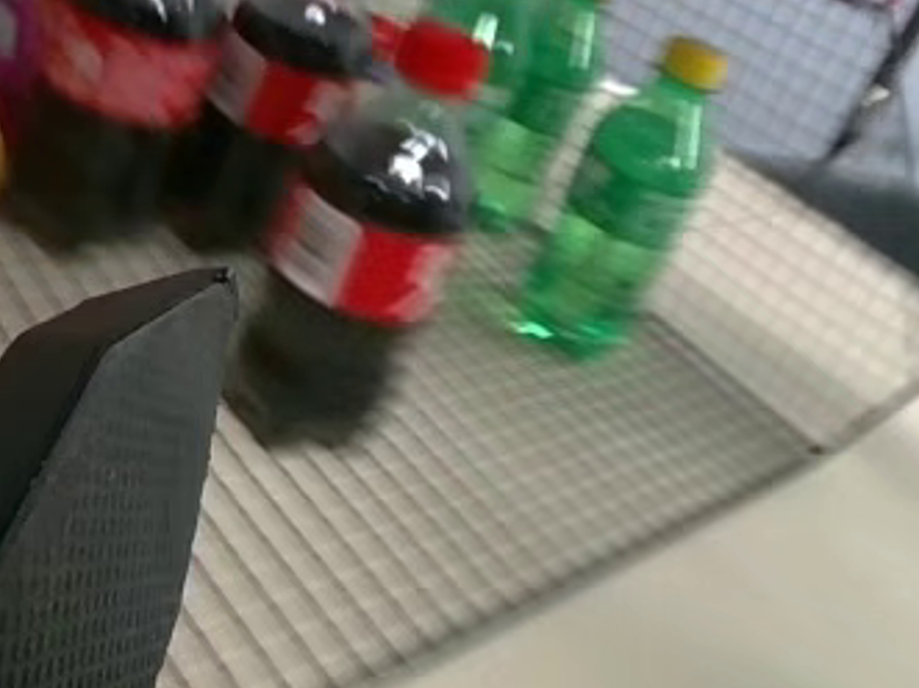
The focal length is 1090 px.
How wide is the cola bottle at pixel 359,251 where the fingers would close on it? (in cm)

Around 5.9 cm, I'd say.

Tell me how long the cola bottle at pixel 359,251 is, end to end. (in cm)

About 15.6 cm, I think.

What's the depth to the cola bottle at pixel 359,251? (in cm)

35.6 cm or so.

